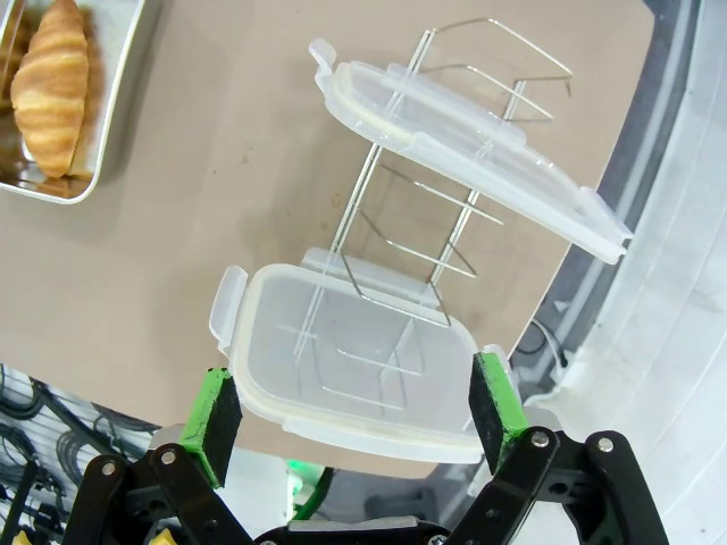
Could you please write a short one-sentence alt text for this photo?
A robot gripper with green-edged fingers reaches towards translucent plastic lids on a wire rack, with a baked pastry in a tray nearby.
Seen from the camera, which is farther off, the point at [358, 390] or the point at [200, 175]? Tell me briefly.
The point at [200, 175].
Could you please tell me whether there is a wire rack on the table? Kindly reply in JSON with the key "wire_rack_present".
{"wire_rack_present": true}
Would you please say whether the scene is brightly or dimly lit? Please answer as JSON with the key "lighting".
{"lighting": "bright"}
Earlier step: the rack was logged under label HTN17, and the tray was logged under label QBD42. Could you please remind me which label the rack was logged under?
Label HTN17
